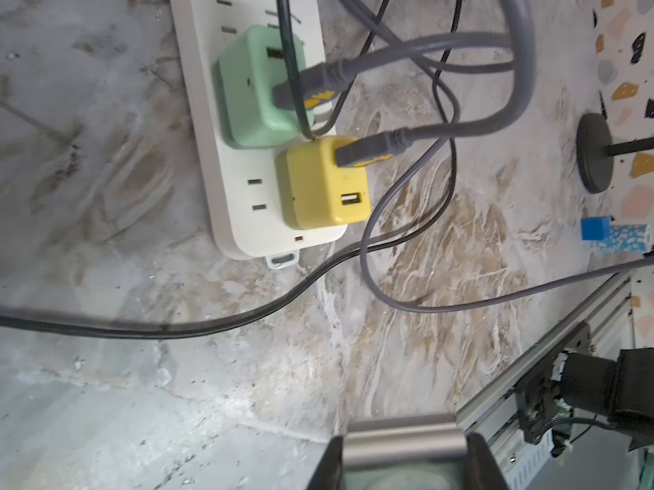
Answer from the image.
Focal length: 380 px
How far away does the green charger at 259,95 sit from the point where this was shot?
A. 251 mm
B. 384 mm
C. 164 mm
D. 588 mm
C
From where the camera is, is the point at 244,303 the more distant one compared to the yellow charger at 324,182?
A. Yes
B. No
A
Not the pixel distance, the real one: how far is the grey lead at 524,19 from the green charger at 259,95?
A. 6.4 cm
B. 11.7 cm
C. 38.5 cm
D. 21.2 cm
B
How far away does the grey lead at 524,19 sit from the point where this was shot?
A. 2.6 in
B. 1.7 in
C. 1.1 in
A
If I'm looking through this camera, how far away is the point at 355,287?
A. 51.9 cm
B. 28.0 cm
B
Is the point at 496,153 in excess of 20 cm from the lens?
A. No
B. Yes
B
